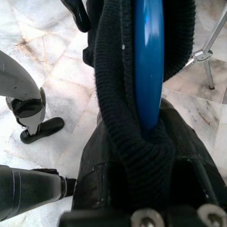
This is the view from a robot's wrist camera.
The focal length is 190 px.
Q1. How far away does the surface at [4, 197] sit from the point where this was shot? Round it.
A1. Depth: 32 centimeters.

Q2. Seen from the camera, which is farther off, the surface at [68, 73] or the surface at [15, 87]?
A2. The surface at [68, 73].

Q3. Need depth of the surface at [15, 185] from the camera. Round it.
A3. That's 34 centimeters.

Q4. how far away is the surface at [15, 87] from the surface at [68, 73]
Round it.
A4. roughly 59 centimeters

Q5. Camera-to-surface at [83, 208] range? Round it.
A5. The depth is 7 centimeters.

